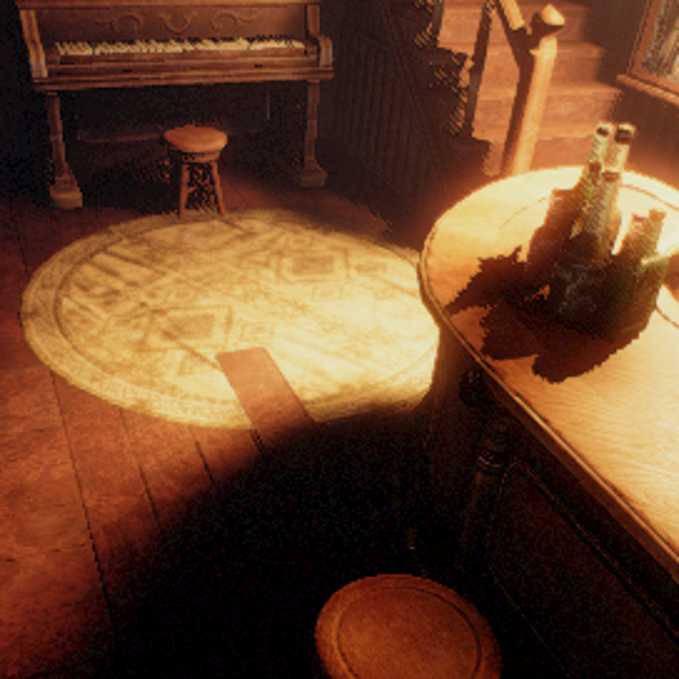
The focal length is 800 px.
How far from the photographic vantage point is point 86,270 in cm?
444

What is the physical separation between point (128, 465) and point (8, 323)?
131 cm

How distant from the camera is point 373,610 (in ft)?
5.50

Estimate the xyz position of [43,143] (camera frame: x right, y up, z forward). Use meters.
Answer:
(-2.01, 1.28, 5.51)

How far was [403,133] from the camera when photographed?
18.7ft

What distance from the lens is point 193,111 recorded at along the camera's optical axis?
228 inches

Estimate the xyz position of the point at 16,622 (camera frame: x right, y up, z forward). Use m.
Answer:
(-1.03, -0.90, 2.37)

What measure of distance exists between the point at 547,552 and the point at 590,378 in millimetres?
452

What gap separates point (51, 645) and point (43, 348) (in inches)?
69.0

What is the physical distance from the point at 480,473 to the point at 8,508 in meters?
1.73

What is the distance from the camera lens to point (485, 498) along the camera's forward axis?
7.42ft

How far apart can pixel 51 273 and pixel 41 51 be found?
1378 mm

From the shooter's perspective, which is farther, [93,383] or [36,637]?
[93,383]

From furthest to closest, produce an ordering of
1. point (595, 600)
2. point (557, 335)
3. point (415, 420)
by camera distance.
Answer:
point (415, 420), point (557, 335), point (595, 600)

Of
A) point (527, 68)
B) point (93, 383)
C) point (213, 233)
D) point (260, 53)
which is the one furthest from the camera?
point (260, 53)

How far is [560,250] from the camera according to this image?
2.42 meters

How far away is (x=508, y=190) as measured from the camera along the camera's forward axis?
313cm

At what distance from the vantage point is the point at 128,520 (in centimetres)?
281

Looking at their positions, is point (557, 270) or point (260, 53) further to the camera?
point (260, 53)

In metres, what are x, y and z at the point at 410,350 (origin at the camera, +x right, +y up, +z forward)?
(0.34, -0.08, 3.98)

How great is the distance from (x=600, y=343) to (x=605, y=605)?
2.34 ft

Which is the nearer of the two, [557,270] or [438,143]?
[557,270]

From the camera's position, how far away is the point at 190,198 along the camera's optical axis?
551cm
